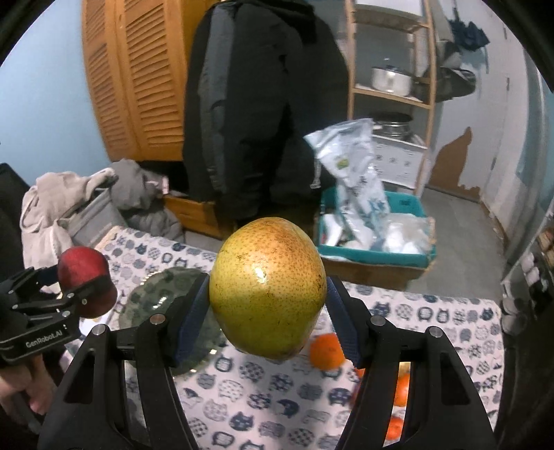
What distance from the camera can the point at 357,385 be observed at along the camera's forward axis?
0.858 ft

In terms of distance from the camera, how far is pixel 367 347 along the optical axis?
62mm

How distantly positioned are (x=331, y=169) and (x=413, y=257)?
0.318 metres

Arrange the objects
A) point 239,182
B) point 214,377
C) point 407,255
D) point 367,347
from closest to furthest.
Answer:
point 367,347 → point 214,377 → point 407,255 → point 239,182

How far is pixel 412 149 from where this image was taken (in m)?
0.553

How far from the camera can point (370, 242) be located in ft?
1.774

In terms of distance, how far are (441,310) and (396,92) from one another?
65.7cm

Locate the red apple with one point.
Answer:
(84, 277)

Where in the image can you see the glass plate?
[163,287]

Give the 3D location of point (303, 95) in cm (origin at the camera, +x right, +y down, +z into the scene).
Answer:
(9.4, -34.1, 48.6)

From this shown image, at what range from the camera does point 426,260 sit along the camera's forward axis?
0.455 metres

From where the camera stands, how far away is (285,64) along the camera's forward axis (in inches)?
17.74

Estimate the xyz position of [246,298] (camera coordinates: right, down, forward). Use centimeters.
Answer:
(-0.9, 3.1, 8.6)

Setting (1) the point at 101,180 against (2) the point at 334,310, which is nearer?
(2) the point at 334,310

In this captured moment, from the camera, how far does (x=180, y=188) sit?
3.431 feet

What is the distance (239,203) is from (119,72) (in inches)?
32.04

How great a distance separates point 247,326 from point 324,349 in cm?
26.3

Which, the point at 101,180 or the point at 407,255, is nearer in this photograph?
the point at 407,255

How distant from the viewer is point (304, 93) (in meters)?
0.484

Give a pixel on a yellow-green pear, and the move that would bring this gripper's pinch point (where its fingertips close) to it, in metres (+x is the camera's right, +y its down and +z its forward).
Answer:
(268, 287), offset (-0.001, -0.010, -0.044)
